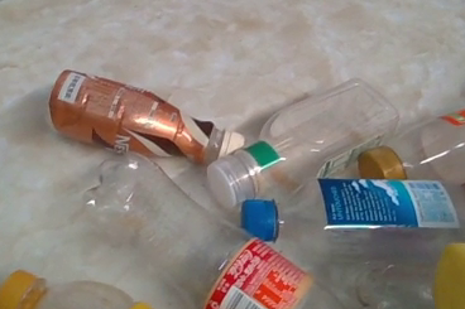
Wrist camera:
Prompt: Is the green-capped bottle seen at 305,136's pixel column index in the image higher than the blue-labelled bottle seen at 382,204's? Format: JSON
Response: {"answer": "no"}

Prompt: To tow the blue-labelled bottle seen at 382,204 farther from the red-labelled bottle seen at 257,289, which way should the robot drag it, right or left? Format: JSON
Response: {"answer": "right"}

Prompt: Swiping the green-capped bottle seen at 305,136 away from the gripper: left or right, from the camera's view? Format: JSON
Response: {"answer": "right"}

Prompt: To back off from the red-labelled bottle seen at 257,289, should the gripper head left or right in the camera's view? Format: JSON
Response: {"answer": "left"}

